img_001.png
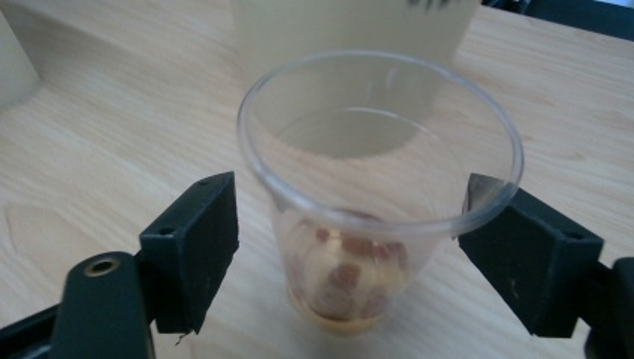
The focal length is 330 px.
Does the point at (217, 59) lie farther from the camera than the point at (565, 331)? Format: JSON {"result": true}
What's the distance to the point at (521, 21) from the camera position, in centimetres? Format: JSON {"result_cm": 37.2}
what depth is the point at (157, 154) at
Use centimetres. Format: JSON {"result_cm": 19.9}
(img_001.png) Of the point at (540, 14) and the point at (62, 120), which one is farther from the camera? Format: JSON {"result": "point at (540, 14)"}
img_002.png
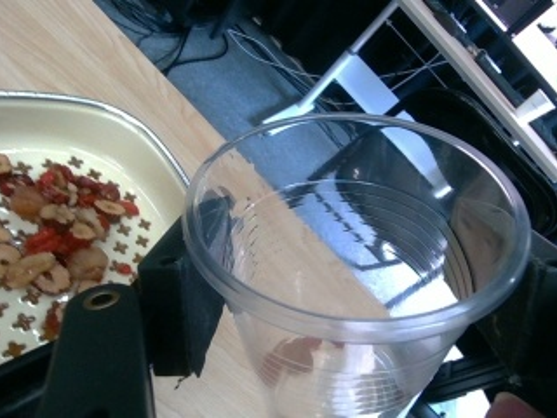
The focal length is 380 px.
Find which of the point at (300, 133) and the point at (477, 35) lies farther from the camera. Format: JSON {"result": "point at (477, 35)"}
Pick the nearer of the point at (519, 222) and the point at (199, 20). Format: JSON {"result": "point at (519, 222)"}
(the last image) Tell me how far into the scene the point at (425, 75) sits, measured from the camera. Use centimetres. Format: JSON {"result_cm": 164.5}
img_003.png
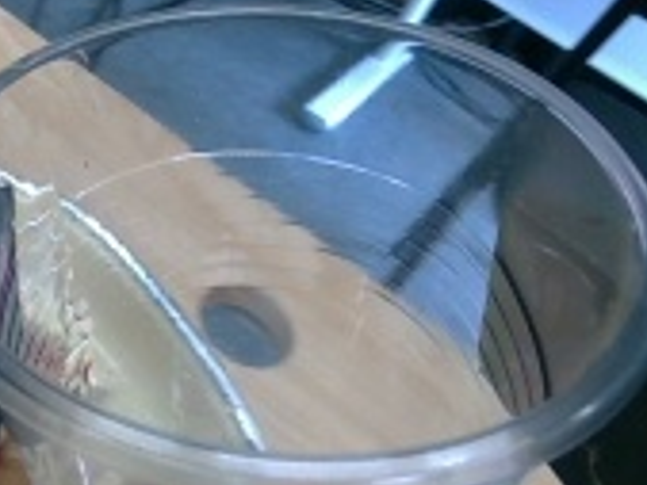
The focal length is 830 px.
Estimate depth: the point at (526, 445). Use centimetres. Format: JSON {"result_cm": 6.8}
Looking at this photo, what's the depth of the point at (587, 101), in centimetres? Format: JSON {"result_cm": 114.4}
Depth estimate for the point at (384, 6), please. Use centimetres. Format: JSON {"result_cm": 201.1}
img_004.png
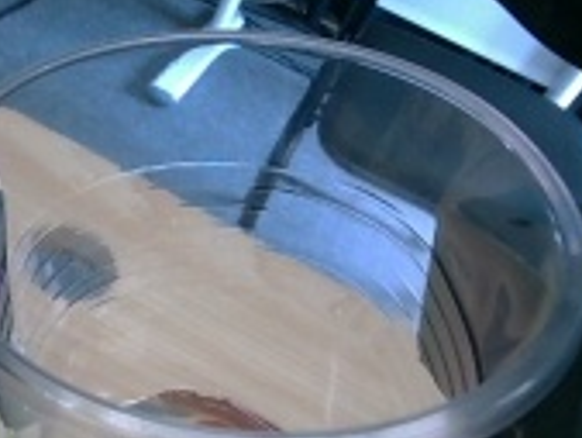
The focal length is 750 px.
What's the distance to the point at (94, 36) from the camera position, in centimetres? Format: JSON {"result_cm": 164.1}
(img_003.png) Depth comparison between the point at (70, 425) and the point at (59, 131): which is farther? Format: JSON {"result": "point at (59, 131)"}
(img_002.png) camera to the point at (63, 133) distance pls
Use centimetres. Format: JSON {"result_cm": 20.5}
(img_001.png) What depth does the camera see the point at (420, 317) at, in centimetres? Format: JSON {"result_cm": 14.1}
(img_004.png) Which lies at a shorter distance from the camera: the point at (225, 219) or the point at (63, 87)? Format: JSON {"result": "point at (63, 87)"}
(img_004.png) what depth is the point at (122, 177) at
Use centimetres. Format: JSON {"result_cm": 12.7}
